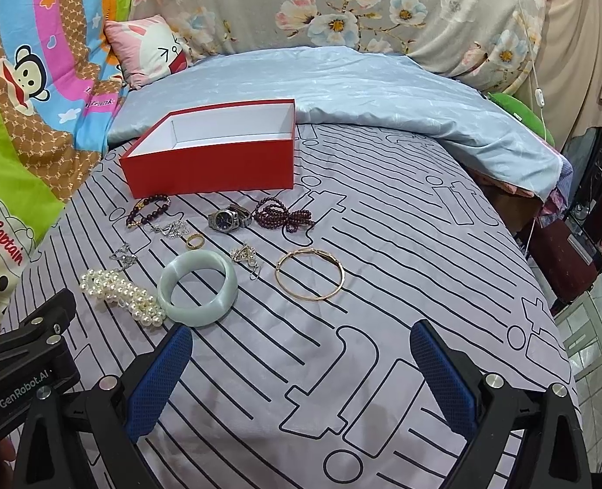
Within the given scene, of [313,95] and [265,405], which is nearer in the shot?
[265,405]

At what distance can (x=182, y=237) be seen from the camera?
0.905 ft

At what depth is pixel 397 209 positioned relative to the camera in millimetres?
300

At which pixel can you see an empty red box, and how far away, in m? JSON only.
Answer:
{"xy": [213, 164], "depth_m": 0.297}

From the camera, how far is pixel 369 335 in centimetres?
19.8

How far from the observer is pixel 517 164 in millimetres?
443

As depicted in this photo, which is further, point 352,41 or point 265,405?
point 352,41

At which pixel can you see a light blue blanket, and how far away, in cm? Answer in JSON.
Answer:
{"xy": [344, 88], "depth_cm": 58.4}

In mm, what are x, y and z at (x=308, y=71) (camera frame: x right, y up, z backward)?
(24, 560, -745)

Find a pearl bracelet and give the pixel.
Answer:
[122, 295]

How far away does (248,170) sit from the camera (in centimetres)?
30.7

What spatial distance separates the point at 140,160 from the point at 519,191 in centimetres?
70.2

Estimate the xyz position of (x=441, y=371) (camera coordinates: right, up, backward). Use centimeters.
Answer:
(5.0, -4.5, -8.0)

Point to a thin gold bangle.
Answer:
[310, 280]

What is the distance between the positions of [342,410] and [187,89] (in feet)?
2.58

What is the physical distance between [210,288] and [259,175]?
150mm

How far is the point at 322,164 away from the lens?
369 mm

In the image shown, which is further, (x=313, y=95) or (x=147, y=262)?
(x=313, y=95)

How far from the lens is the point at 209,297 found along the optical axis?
0.23 metres

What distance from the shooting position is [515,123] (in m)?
0.59

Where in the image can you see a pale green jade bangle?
[198, 287]

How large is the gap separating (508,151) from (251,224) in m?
0.58
